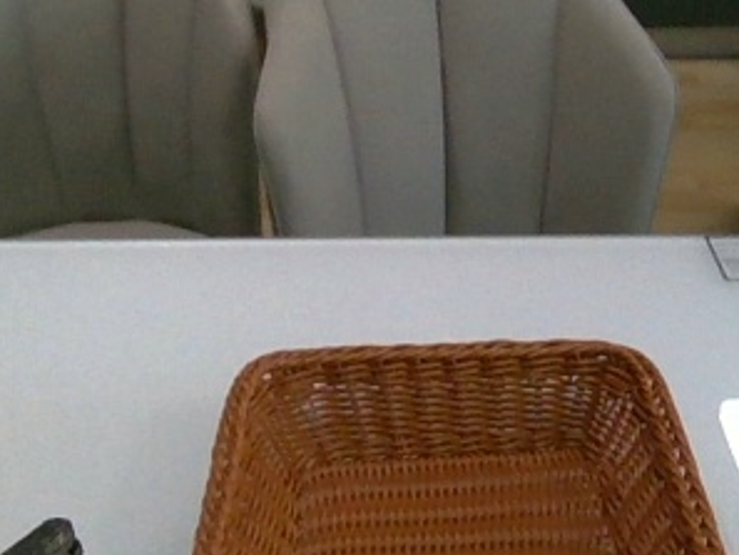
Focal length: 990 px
Operator: Looking from the camera, how much further away is pixel (x=235, y=118) than pixel (x=426, y=494)?
1. 1276 mm 2. 755 mm
Robot: 2.
Operator: Looking from the camera, how much further away is pixel (x=588, y=133) than pixel (x=329, y=342)?
1. 1164 mm 2. 371 mm 3. 2061 mm 4. 658 mm
Robot: 2.
Operator: Looking from the camera, how much further away is pixel (x=379, y=220) than pixel (x=690, y=349)?
1. 289 mm 2. 477 mm
Robot: 2.
Operator: So how far is pixel (x=379, y=220) from pixel (x=367, y=130)?
1. 51 mm 2. 109 mm 3. 24 mm 4. 11 mm
Robot: 2.
Operator: For the log: distance between pixel (x=690, y=349) and pixel (x=426, y=494)?
1. 165 mm 2. 258 mm
Robot: 2.
